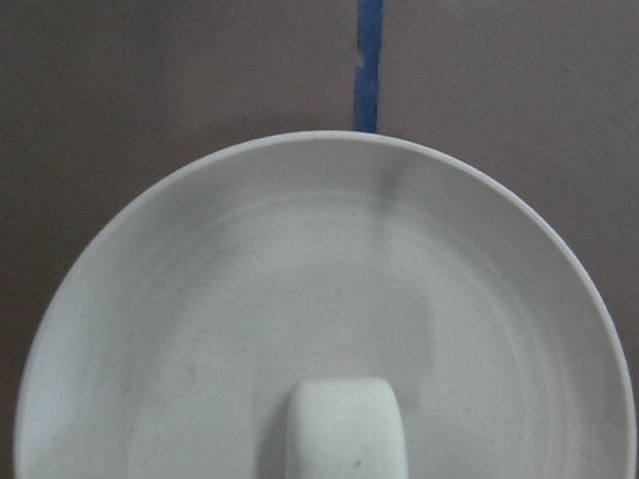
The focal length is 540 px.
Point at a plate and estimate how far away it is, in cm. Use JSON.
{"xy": [292, 258], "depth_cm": 19.9}
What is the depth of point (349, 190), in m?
0.196
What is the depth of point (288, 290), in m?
0.198
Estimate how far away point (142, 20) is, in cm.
20.8
